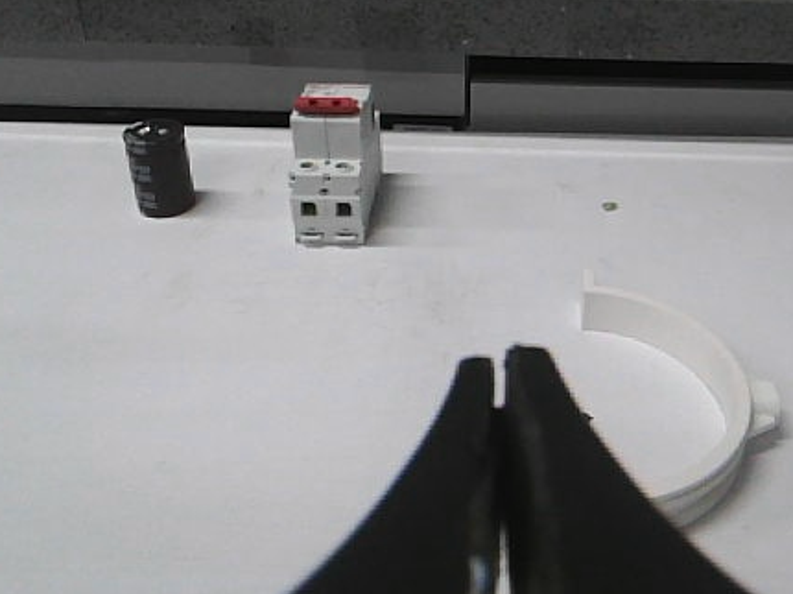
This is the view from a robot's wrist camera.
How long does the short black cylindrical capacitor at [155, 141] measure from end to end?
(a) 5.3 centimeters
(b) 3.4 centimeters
(a)

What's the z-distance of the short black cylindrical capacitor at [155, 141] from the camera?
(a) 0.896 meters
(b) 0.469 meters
(b)

